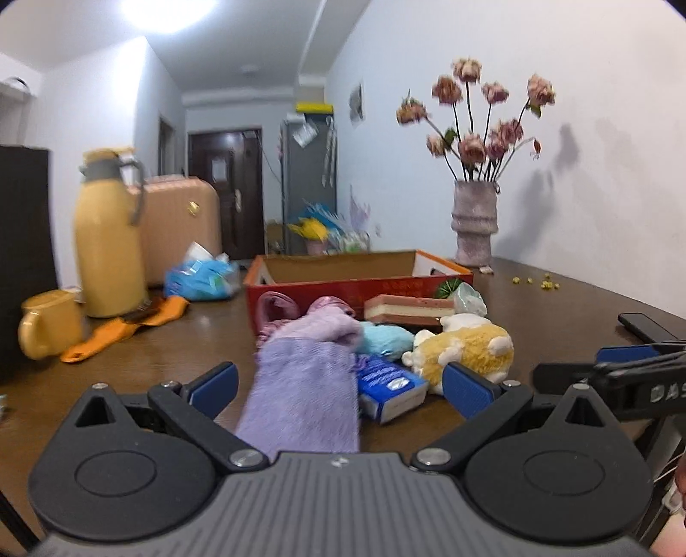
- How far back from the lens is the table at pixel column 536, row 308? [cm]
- Roughly 49.5 centimeters.
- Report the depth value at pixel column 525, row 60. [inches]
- The depth is 27.3 inches.
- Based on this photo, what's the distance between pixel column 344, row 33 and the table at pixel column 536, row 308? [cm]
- It's about 300.5 centimeters.
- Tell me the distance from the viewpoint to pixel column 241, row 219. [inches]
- Depth: 185.1 inches.
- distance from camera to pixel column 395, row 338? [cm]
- About 33.5 centimeters from the camera.
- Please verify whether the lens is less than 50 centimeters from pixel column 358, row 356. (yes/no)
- Yes.
